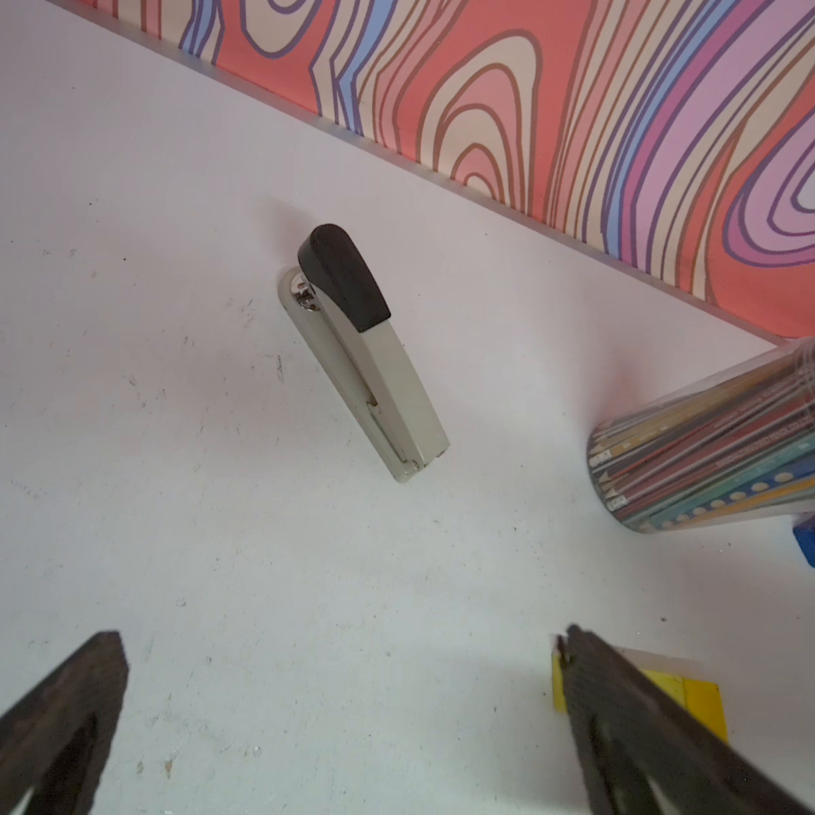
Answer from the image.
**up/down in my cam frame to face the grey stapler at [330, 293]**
up

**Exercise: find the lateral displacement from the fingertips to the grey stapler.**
0.006m left

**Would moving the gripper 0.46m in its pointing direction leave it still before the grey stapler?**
no

